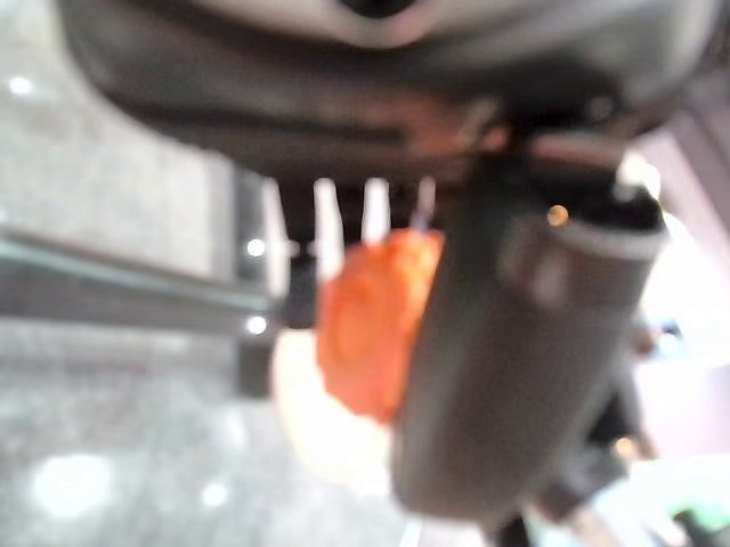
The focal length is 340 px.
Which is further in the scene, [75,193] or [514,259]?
[75,193]

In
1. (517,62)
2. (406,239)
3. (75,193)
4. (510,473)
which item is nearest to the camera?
(517,62)

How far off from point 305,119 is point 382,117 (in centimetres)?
1.1

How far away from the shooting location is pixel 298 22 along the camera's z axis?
0.121 ft

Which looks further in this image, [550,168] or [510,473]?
[510,473]

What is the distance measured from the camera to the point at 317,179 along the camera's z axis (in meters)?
0.07

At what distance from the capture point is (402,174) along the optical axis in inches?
2.78

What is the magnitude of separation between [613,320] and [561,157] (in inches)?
1.01

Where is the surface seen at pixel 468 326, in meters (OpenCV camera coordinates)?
(0.015, 0.007, 0.061)

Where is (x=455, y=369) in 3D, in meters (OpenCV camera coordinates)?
(0.015, 0.016, 0.067)

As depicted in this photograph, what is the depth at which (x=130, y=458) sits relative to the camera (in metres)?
0.48

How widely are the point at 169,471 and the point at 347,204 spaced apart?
0.58 m

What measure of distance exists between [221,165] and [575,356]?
84.3cm

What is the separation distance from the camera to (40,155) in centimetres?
46.3

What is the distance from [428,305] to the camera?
0.242ft

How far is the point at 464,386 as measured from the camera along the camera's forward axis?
70mm

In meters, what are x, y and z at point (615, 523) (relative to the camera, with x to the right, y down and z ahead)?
(0.120, 0.121, 0.175)

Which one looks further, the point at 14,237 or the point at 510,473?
the point at 14,237

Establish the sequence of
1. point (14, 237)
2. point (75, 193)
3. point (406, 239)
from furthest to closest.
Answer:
point (75, 193)
point (14, 237)
point (406, 239)

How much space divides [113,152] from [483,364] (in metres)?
0.71

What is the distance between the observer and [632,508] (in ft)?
0.59

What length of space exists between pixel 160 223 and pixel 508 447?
665mm

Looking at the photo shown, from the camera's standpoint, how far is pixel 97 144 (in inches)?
21.15
